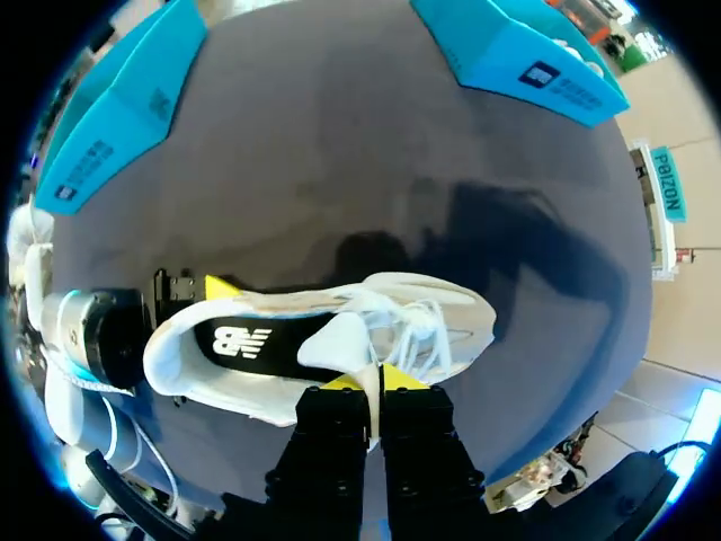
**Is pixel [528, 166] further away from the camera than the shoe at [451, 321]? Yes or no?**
yes

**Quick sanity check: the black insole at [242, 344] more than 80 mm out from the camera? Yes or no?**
yes

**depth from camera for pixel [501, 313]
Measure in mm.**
approximately 248 mm

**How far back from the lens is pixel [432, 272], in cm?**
approximately 23.5 cm

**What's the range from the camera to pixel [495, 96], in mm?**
approximately 239 mm

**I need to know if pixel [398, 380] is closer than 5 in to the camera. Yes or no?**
yes

